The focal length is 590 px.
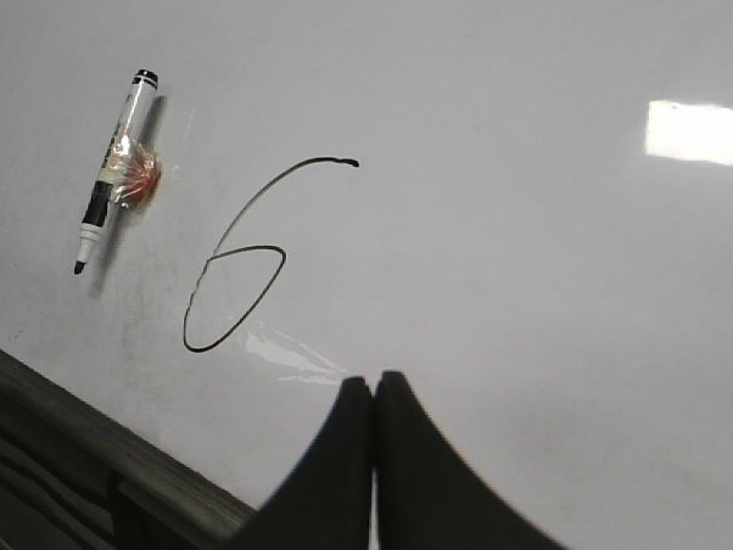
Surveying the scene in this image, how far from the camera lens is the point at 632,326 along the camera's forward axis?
0.23m

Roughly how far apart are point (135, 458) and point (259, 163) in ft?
0.58

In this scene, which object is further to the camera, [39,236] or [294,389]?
[39,236]

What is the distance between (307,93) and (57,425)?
24.8cm

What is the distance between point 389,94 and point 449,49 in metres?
0.04

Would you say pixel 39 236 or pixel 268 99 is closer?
pixel 268 99

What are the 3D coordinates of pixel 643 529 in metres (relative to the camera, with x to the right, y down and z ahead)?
(0.095, 0.088, 0.208)

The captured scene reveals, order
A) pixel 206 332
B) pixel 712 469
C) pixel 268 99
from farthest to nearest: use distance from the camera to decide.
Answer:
pixel 268 99 → pixel 206 332 → pixel 712 469

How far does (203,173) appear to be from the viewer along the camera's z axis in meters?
0.37

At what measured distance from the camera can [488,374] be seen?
250 millimetres

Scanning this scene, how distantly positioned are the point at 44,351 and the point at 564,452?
335 millimetres

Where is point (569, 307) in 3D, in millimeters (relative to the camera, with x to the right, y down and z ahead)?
(82, 13, 242)

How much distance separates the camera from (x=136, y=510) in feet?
1.12

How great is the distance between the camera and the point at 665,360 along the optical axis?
21.9 centimetres

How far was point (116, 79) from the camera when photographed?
0.46 m

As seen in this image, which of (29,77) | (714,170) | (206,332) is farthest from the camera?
(29,77)

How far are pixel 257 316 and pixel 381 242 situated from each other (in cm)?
8.0

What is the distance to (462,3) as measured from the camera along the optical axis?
1.036 ft

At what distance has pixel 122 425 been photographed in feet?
1.13

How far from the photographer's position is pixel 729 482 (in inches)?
7.87

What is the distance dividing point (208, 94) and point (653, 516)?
34.3 centimetres

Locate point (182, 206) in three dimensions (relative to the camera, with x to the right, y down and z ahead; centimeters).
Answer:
(-11.6, -4.3, 37.5)

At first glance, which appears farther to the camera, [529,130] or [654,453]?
[529,130]
